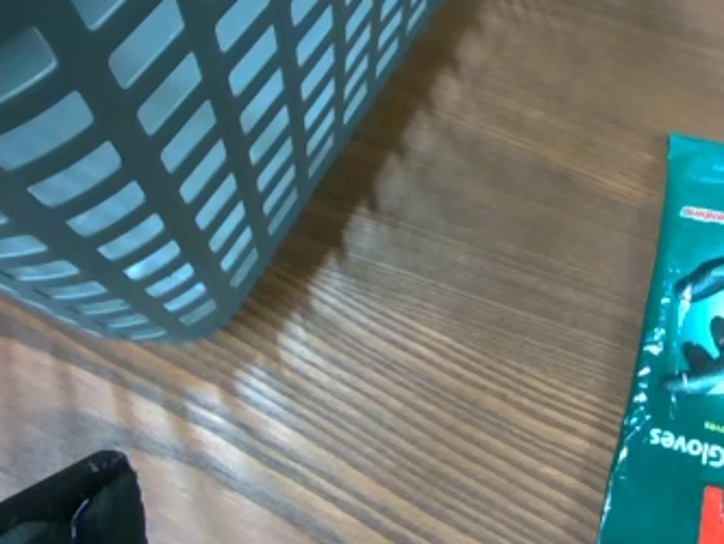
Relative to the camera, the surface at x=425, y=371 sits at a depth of 0.369 metres.
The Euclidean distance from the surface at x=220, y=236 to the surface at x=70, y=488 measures 0.213 metres.
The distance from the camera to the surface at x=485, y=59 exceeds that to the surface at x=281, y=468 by 0.091 metres.
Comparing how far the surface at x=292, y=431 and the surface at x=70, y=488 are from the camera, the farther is the surface at x=292, y=431.
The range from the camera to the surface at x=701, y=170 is 0.380 metres.
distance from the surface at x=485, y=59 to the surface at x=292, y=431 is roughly 0.259 metres
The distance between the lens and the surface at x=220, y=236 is 0.298 metres.
